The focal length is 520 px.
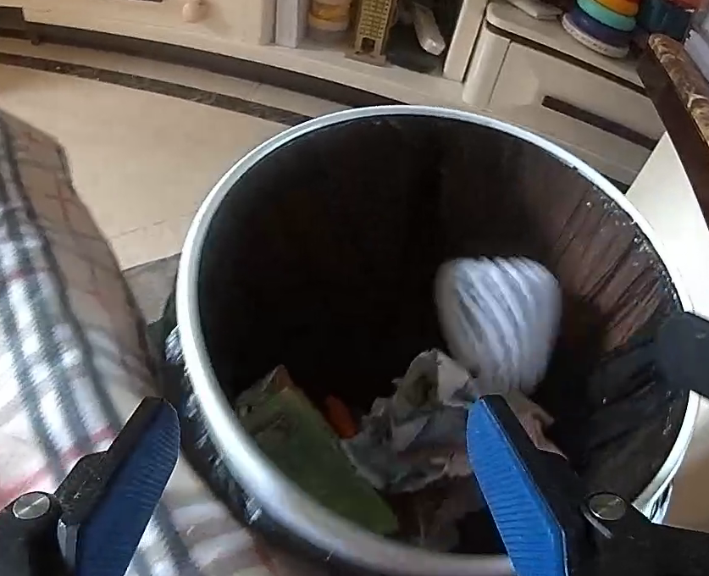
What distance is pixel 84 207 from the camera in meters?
0.26

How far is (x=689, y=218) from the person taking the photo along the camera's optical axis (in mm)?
565

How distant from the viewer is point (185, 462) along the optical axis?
0.15m

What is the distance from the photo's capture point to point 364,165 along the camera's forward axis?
24.4 cm

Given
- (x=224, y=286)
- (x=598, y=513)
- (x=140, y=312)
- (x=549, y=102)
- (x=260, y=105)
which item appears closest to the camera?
(x=598, y=513)

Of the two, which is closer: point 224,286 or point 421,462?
point 224,286

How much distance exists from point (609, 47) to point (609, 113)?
0.13 meters

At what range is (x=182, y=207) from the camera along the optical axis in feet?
2.83

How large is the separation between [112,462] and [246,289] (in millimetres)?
127

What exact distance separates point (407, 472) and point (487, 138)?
16.0 centimetres

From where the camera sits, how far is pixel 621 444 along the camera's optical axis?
0.19 meters

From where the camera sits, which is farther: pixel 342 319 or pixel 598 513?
pixel 342 319

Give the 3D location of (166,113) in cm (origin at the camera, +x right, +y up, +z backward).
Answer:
(-38.6, 36.0, -99.1)

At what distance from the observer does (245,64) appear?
105.1cm

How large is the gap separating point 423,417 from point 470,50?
3.039 feet

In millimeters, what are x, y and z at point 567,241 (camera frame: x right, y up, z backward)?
(109, 23, -252)

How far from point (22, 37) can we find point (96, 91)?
0.40 metres

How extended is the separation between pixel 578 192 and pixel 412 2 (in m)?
1.07

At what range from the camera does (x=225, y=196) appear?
0.19 meters

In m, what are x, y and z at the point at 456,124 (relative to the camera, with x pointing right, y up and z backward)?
(0.049, 0.078, -0.239)

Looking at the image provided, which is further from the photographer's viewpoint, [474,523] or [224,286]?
[474,523]

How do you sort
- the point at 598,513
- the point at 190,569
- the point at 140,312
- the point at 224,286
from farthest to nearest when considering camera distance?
the point at 140,312
the point at 224,286
the point at 190,569
the point at 598,513

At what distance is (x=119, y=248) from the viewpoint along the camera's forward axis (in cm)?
79.3
